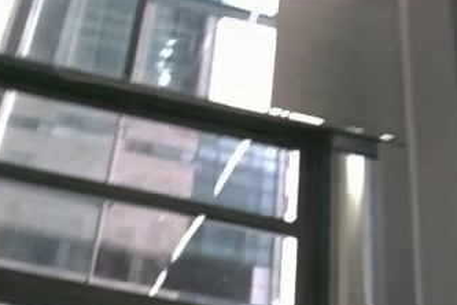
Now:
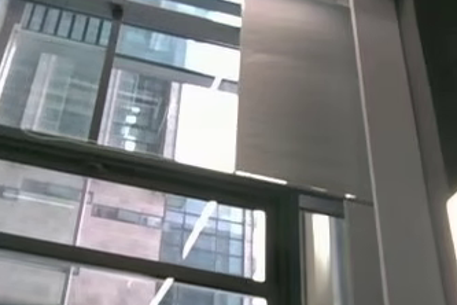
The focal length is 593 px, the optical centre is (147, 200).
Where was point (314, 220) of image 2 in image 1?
[349, 161]
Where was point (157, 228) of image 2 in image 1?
[190, 164]
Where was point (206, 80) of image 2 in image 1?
[243, 14]
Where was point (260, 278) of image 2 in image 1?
[291, 217]
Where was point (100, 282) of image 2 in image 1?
[133, 216]
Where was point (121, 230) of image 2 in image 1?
[154, 165]
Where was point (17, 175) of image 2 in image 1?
[51, 109]
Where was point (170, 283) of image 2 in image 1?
[202, 220]
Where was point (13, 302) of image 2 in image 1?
[47, 236]
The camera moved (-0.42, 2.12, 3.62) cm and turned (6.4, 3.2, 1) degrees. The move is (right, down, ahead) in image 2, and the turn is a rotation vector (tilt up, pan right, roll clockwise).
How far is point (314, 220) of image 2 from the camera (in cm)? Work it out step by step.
In image 1: (349, 161)
Lens distortion: small
With the camera's turn undone = (349, 161) rotated by (-6.4, -3.2, -1) degrees = (312, 224)
Shift in y = 224 − 220 = 4 px, too small to triangulate
Depth by eye ≈ 302.0 cm
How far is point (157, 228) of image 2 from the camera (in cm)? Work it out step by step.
In image 1: (190, 164)
Lens distortion: small
With the camera's turn undone = (190, 164) rotated by (-6.4, -3.2, -1) degrees = (157, 230)
Shift in y = 230 − 228 = 2 px, too small to triangulate
Depth by eye ≈ 288.4 cm
